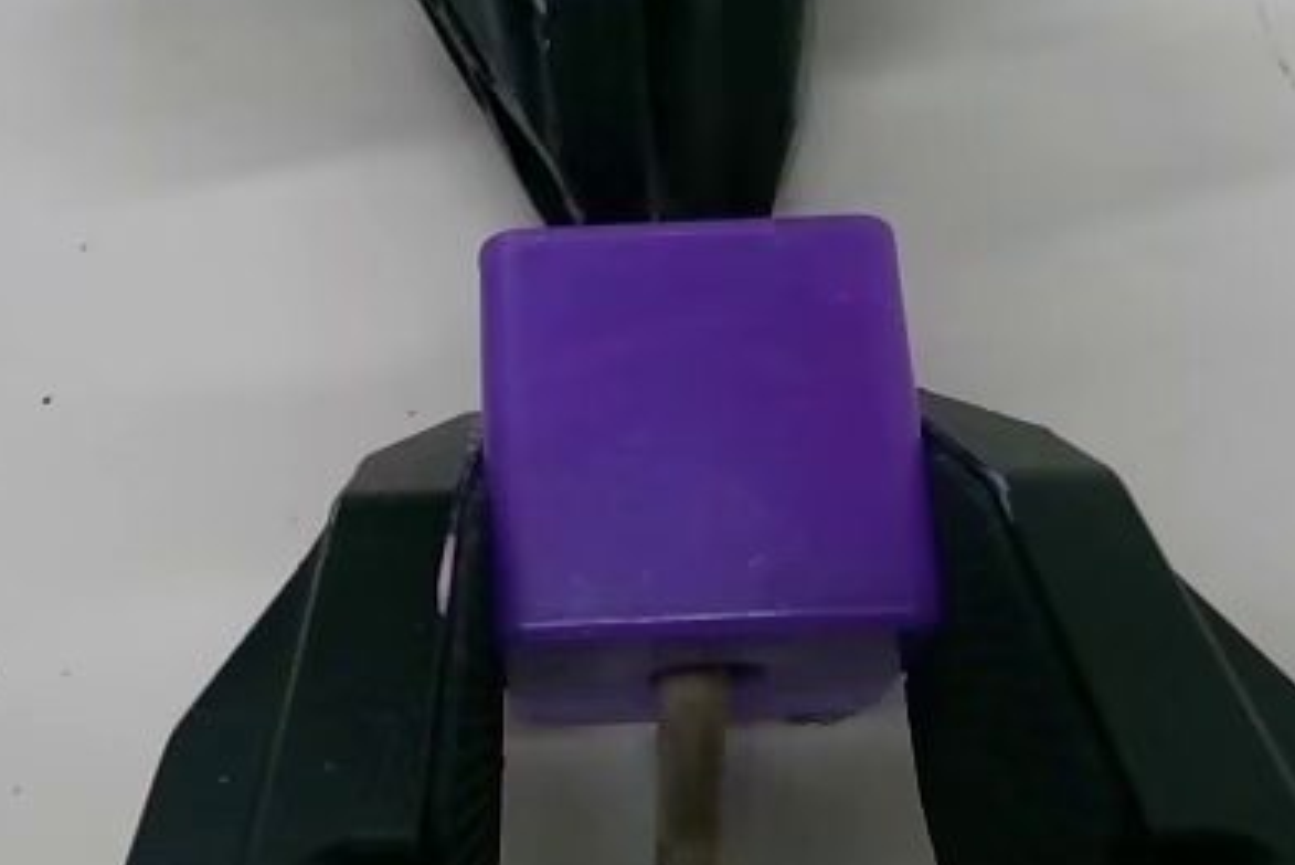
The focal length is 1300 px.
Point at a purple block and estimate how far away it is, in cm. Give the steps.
Pixel: (703, 435)
Edge pixels: (697, 226), (717, 663)
Size in the image = √((717 − 697)² + (663 − 226)²) = 437 px
Real size ≈ 2.8 cm
Distance = focal length × real size ÷ size in the image = 1300 × 2.8 ÷ 437 = 8.3 cm
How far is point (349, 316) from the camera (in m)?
0.11
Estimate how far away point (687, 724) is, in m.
0.09
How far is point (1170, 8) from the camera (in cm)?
12.6
